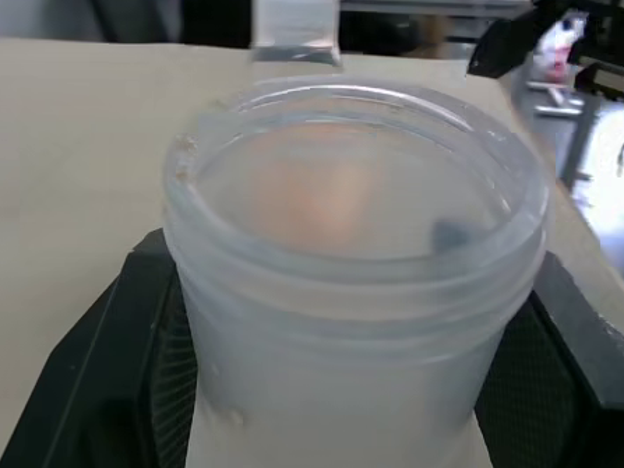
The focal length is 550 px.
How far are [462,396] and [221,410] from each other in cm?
3.3

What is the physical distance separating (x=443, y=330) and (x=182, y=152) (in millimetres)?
41

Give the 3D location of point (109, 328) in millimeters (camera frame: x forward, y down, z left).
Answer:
(63, 11, 23)

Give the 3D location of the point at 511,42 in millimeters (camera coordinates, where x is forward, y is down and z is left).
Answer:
(244, -86, -89)

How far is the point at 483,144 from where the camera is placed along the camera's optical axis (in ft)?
0.259

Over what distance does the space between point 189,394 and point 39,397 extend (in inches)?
0.80

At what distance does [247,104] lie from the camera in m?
0.083

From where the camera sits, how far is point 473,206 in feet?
0.250

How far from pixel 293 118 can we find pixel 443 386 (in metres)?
0.044

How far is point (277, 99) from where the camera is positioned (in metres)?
0.083

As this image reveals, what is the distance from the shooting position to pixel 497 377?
74mm

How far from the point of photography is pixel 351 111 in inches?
3.36

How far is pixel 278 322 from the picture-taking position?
0.061 metres

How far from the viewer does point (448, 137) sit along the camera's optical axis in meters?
0.082

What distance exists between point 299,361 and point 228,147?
3.3 cm

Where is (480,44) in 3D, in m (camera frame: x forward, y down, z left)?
(0.253, -0.088, -0.078)

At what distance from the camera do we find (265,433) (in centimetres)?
7.6
